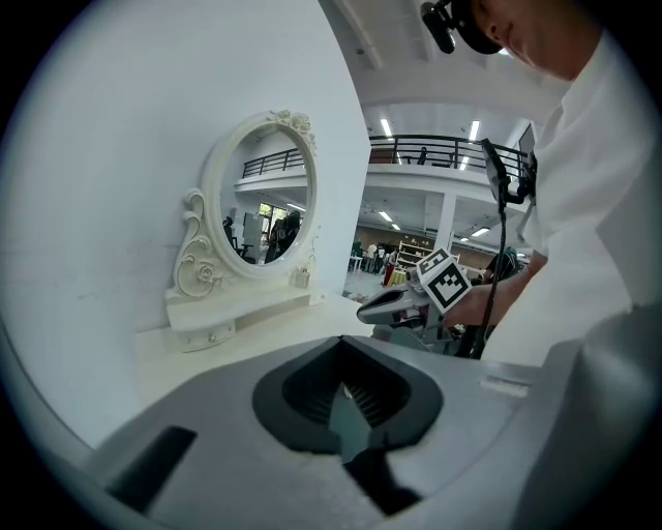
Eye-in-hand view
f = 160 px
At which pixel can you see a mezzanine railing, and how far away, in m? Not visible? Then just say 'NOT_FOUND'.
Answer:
<444, 144>, 2.6 m
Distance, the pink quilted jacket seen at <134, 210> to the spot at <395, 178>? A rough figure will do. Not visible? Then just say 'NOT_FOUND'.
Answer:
NOT_FOUND
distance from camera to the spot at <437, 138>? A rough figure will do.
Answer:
2.6 m.
